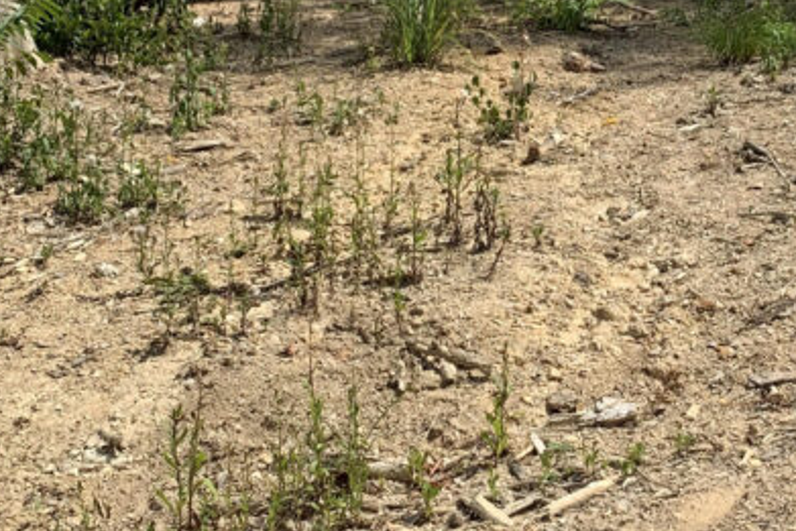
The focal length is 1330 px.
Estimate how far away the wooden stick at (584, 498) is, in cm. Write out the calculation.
Endpoints: (543, 514), (619, 479)
Physical size ~ 18.8 cm
Size in the image = sqrt((619 - 543)**2 + (514 - 479)**2) = 84 px
Depth = focal length * physical size / size in the image = 1330 * 18.8 / 84 = 297.7 cm
